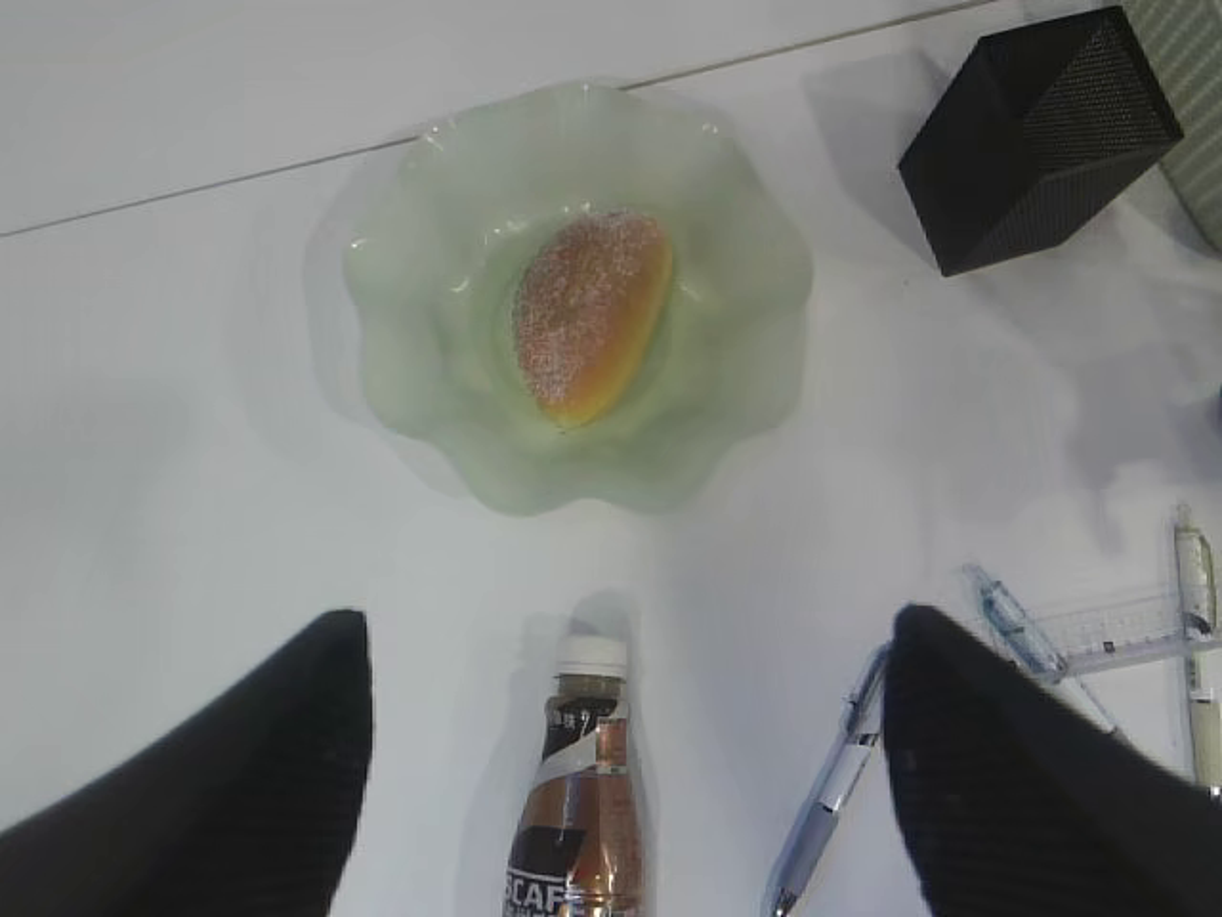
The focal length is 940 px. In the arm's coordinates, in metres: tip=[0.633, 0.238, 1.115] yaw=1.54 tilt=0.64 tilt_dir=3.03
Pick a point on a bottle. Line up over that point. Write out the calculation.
Bottle: pixel (575, 858)
Spot straight below the gripper: (574, 680)
Gap right in the image ~ 0.002 m
Gap up in the image ~ -0.069 m
Image right, in the arm's axes = (cos(yaw), sin(yaw)) = (cos(1.54), sin(1.54)) = (0.031, 1.000)
Image up, in the arm's axes = (-sin(yaw), cos(yaw)) = (-1.000, 0.031)
Move = gap right * image right + gap up * image up = 0.002 * (0.031, 1.000) + (-0.069) * (-1.000, 0.031) = (0.069, 0.000) m
Target = tip + move = (0.633, 0.238) + (0.069, 0.000) = (0.702, 0.238) m
Distance to move = sqrt(0.069**2 + 0.000**2) = 0.069 m
Lined up before moving (within 0.02 m)? 0.069 >= 0.02, so no
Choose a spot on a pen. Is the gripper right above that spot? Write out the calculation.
Pen: pixel (863, 707)
Spot straight below the gripper: (574, 680)
Gap right in the image ~ 0.137 m
Gap up in the image ~ -0.011 m
Image right, in the arm's axes = (cos(yaw), sin(yaw)) = (cos(1.54), sin(1.54)) = (0.031, 1.000)
Image up, in the arm's axes = (-sin(yaw), cos(yaw)) = (-1.000, 0.031)
Move = gap right * image right + gap up * image up = 0.137 * (0.031, 1.000) + (-0.011) * (-1.000, 0.031) = (0.015, 0.137) m
Target = tip + move = (0.633, 0.238) + (0.015, 0.137) = (0.648, 0.375) m
Distance to move = sqrt(0.015**2 + 0.137**2) = 0.138 m
Lined up (within 0.02 m)? 0.138 >= 0.02, so no
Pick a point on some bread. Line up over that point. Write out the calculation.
Bread: pixel (592, 295)
Spot straight below the gripper: (574, 680)
Gap right in the image ~ 0.004 m
Gap up in the image ~ 0.167 m
Image right, in the arm's axes = (cos(yaw), sin(yaw)) = (cos(1.54), sin(1.54)) = (0.031, 1.000)
Image up, in the arm's axes = (-sin(yaw), cos(yaw)) = (-1.000, 0.031)
Move = gap right * image right + gap up * image up = 0.004 * (0.031, 1.000) + 0.167 * (-1.000, 0.031) = (-0.167, 0.009) m
Target = tip + move = (0.633, 0.238) + (-0.167, 0.009) = (0.466, 0.247) m
Distance to move = sqrt((-0.167)**2 + 0.009**2) = 0.167 m
Lined up before moving (within 0.02 m)? 0.167 >= 0.02, so no
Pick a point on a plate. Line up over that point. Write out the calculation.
Plate: pixel (503, 172)
Spot straight below the gripper: (574, 680)
Gap right in the image ~ -0.042 m
Gap up in the image ~ 0.246 m
Image right, in the arm's axes = (cos(yaw), sin(yaw)) = (cos(1.54), sin(1.54)) = (0.031, 1.000)
Image up, in the arm's axes = (-sin(yaw), cos(yaw)) = (-1.000, 0.031)
Move = gap right * image right + gap up * image up = -0.042 * (0.031, 1.000) + 0.246 * (-1.000, 0.031) = (-0.247, -0.034) m
Target = tip + move = (0.633, 0.238) + (-0.247, -0.034) = (0.386, 0.204) m
Distance to move = sqrt((-0.247)**2 + (-0.034)**2) = 0.249 m
Lined up before moving (within 0.02 m)? 0.249 >= 0.02, so no
